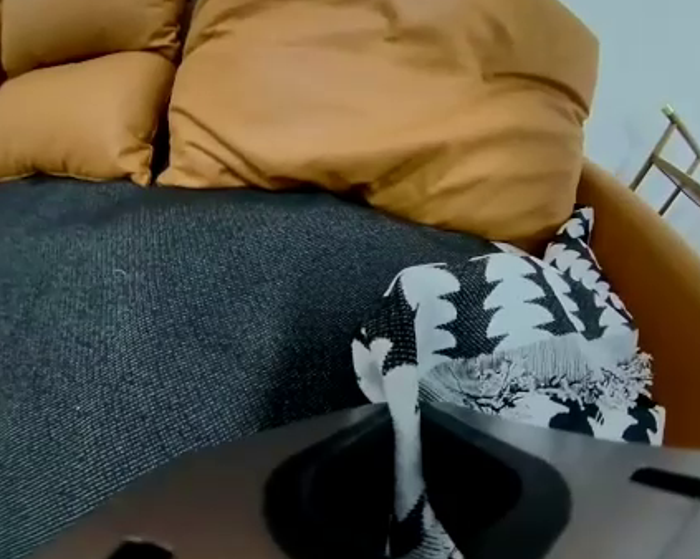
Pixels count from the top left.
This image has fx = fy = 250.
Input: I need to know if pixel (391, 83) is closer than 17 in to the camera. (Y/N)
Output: Y
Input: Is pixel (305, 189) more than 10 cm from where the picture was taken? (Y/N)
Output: Y
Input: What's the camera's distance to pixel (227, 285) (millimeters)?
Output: 164 mm
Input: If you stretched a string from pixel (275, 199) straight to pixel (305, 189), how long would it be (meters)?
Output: 0.031 m
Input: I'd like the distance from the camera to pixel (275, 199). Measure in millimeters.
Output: 227 mm
